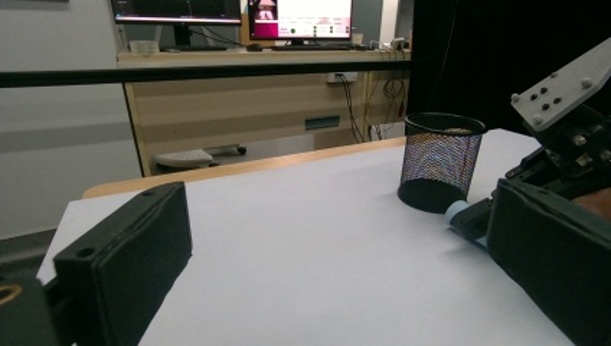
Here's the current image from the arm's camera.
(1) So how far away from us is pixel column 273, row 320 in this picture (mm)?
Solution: Maybe 221 millimeters.
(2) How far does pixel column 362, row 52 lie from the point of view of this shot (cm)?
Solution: Estimated at 162.4 centimeters.
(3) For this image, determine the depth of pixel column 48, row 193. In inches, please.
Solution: Roughly 49.0 inches.
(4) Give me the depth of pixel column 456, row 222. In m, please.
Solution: Roughly 0.294 meters from the viewpoint.
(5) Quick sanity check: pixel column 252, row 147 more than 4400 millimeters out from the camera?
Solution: No.
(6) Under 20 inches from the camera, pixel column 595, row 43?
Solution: No.
